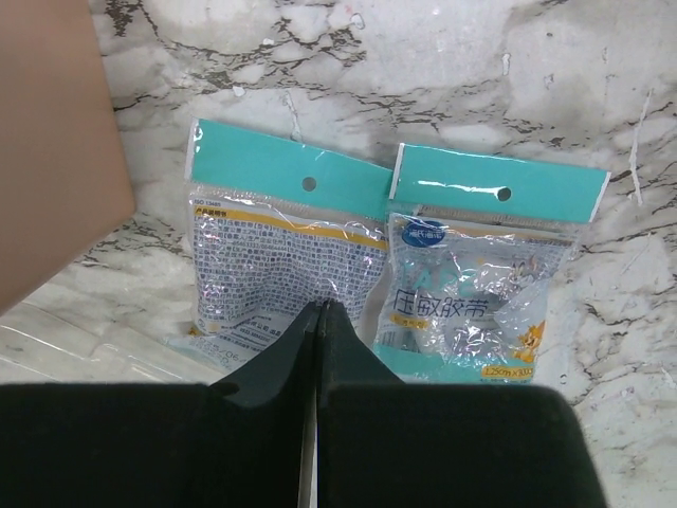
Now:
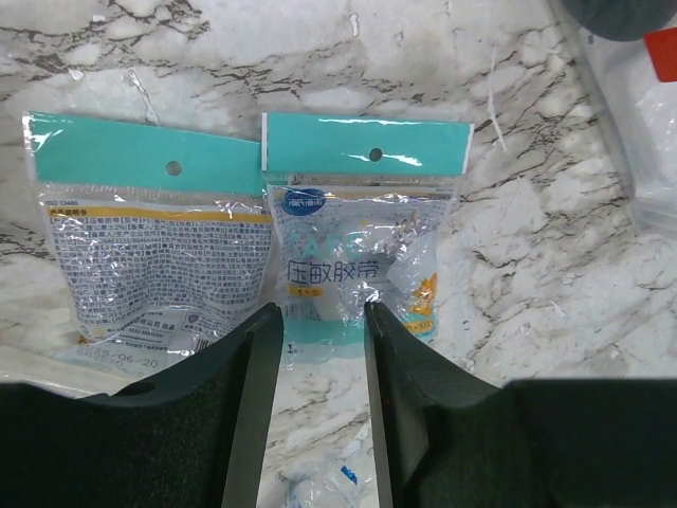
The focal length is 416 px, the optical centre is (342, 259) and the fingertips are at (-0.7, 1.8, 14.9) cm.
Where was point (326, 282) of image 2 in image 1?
[432, 315]
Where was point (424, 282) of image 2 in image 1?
[532, 328]
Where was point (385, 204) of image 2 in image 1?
[503, 245]
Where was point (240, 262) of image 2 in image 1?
[349, 282]
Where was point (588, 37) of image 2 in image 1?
out of view
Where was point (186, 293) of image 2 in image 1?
[297, 303]
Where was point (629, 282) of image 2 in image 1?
out of view
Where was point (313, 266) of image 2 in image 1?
[423, 299]
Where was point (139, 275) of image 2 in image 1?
[259, 279]
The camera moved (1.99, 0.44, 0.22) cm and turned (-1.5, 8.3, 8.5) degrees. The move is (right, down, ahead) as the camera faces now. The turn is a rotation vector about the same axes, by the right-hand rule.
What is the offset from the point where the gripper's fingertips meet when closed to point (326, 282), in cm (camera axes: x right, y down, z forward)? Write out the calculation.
In image 1: (432, 315)
Lens distortion: small
Without the rotation = (432, 315) rotated by (1.5, -8.3, -8.5) degrees = (377, 294)
Parallax in x = 377 - 326 = 51 px
Pixels from centre = 377 - 342 = 35 px
Depth = (focal length * move right - pixels from centre * move ahead) / parallax = (416 * 1.99 - 35 * 0.22) / 51 = (827.84 - 7.7) / 51 = 820.14 / 51 = 16.1 cm
Right of the camera = (x - centre x) * depth / focal length = (326 - 342) * 16.1 / 416 = -0.6 cm
Down from the camera = (y - centre y) * depth / focal length = (282 - 259) * 16.1 / 416 = 0.9 cm
From the fingertips = (right, down, depth) - fingertips = (-0.6, 0.9, 16.1) - (-0.7, 1.8, 14.9) = (0.1, -0.9, 1.2) cm
Between the fingers? no
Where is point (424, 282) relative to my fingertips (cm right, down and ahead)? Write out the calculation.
In image 1: (532, 328)
Lens distortion: small
Without the rotation = (532, 328) rotated by (1.5, -8.3, -8.5) degrees = (470, 291)
Parallax in x = 470 - 424 = 46 px
Pixels from centre = 470 - 342 = 128 px
Depth = (focal length * move right - pixels from centre * move ahead) / parallax = (416 * 1.99 - 128 * 0.22) / 46 = (827.84 - 28.16) / 46 = 799.68 / 46 = 17.4 cm
Right of the camera = (x - centre x) * depth / focal length = (424 - 342) * 17.4 / 416 = 3.4 cm
Down from the camera = (y - centre y) * depth / focal length = (282 - 259) * 17.4 / 416 = 1.0 cm
From the fingertips = (right, down, depth) - fingertips = (3.4, 1.0, 17.4) - (-0.7, 1.8, 14.9) = (4.1, -0.8, 2.5) cm
Between the fingers? no
